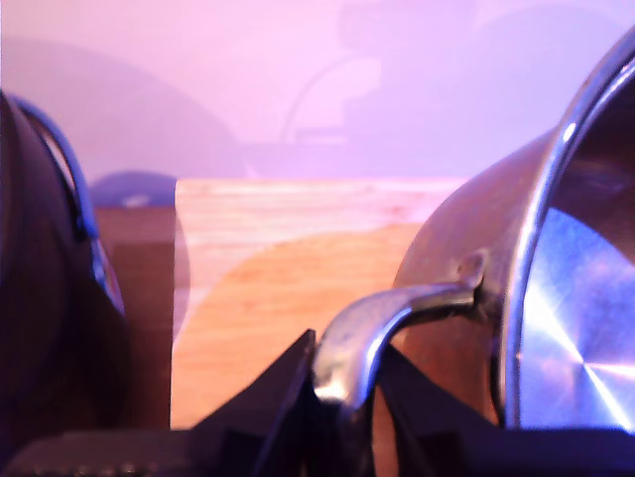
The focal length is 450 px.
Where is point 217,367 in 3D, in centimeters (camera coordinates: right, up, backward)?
(-5.7, -6.1, -23.0)

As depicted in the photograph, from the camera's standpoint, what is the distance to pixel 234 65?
1.153 feet

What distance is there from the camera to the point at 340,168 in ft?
1.498

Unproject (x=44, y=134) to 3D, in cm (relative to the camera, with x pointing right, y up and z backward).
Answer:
(-15.5, 6.2, -24.5)

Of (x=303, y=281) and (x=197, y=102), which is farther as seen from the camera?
(x=197, y=102)

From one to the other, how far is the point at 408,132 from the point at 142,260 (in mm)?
274

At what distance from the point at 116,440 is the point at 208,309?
0.635 ft

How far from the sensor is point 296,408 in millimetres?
96

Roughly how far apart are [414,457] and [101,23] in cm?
34.4

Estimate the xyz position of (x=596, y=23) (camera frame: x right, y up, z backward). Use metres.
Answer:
(0.231, 0.194, -0.388)

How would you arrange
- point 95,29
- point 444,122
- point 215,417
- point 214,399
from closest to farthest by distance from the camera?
point 215,417 < point 214,399 < point 95,29 < point 444,122

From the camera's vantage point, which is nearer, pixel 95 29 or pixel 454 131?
pixel 95 29

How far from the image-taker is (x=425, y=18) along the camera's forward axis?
14.01 inches

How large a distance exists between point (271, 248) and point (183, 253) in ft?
0.170

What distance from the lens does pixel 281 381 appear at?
3.85 inches

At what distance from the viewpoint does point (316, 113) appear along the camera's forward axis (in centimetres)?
40.1

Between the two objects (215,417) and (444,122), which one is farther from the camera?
(444,122)

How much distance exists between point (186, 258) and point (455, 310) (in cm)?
18.7

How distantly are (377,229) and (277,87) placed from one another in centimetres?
15.9

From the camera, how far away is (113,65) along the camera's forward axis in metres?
0.334

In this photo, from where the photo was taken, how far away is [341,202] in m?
0.311

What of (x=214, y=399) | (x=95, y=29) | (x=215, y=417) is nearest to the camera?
(x=215, y=417)

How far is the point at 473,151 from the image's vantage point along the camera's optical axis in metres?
0.466
